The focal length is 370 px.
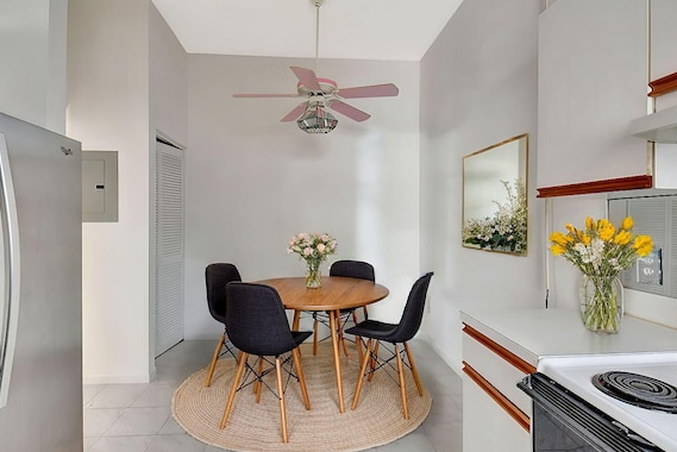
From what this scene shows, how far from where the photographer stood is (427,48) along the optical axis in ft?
13.3

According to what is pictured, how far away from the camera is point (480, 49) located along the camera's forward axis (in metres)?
2.88

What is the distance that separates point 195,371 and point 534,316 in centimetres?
280

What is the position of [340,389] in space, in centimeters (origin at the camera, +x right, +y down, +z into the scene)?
(1, 111, 248)

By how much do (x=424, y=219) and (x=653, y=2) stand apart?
3.17m

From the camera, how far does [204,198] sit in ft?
13.6

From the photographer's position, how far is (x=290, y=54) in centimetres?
417

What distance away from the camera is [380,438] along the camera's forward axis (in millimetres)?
2216

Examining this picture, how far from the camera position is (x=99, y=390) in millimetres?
2829

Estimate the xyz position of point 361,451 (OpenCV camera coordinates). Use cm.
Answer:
(13, 130, 211)

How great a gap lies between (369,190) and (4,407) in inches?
141

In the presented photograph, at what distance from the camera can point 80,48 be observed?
118 inches

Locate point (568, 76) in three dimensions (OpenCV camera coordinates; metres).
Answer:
(0.89, -0.58, 1.49)

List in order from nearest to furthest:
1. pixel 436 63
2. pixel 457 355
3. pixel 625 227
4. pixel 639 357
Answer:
pixel 639 357 → pixel 625 227 → pixel 457 355 → pixel 436 63

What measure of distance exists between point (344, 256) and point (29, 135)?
3.20 metres

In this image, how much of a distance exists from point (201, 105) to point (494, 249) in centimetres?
338

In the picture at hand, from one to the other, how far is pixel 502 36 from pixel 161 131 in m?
2.85

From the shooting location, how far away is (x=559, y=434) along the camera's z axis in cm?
102

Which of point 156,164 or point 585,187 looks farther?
point 156,164

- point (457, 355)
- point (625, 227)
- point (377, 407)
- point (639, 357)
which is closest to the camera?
point (639, 357)

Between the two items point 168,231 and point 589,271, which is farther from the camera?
point 168,231

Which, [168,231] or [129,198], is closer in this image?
[129,198]

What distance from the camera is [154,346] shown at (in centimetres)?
318
